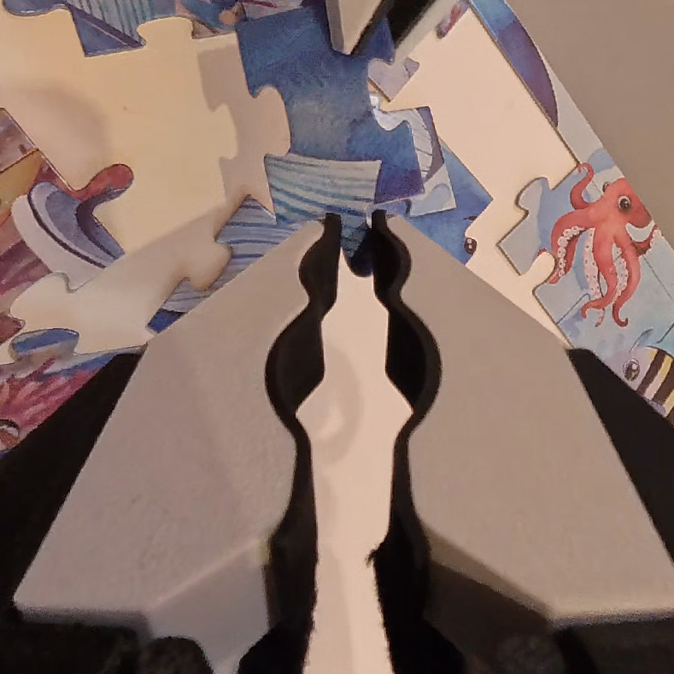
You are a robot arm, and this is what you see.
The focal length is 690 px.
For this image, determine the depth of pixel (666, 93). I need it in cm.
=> approximately 25.2 centimetres
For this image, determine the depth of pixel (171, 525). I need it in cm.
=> approximately 7.3 centimetres
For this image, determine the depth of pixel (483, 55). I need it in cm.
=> approximately 22.6 centimetres
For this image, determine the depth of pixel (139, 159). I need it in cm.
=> approximately 18.7 centimetres
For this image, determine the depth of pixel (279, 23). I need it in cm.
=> approximately 20.0 centimetres
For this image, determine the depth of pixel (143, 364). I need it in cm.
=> approximately 9.3 centimetres
